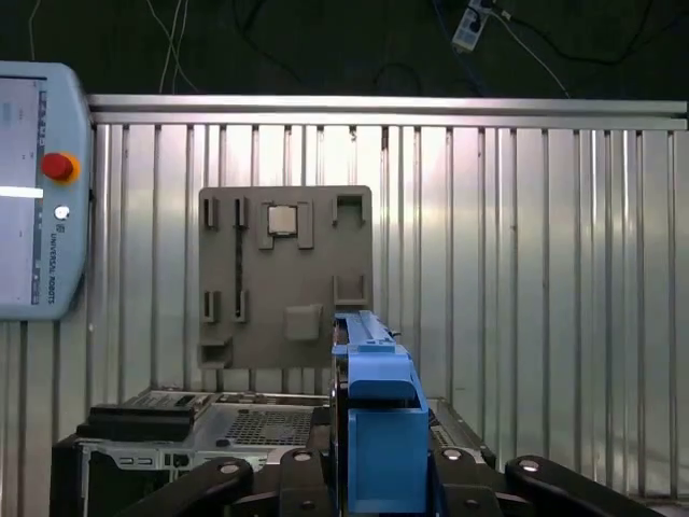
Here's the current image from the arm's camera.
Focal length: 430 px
From the camera, how far is the grey fixture plate at (285, 275)?
(A) 79.5 centimetres
(B) 33.0 centimetres
(C) 51.2 centimetres
(D) 21.2 centimetres
-> C
Report the depth value at the teach pendant at (32, 194).
(A) 84.3 centimetres
(B) 48.7 centimetres
(C) 145.7 centimetres
-> B
How far does the camera sit from point (109, 380)?
(A) 51.6 centimetres
(B) 83.0 centimetres
-> A
Please tell me the depth of point (406, 411) as seen from the camera.
(A) 11.4 centimetres
(B) 7.7 centimetres
-> A
Tell me the distance between the camera and point (526, 82).
(A) 246.1 centimetres
(B) 138.6 centimetres
(C) 436.8 centimetres
-> B
At what distance from the camera does point (322, 119) appear?
(A) 84.9 centimetres
(B) 52.8 centimetres
(C) 136.8 centimetres
-> B
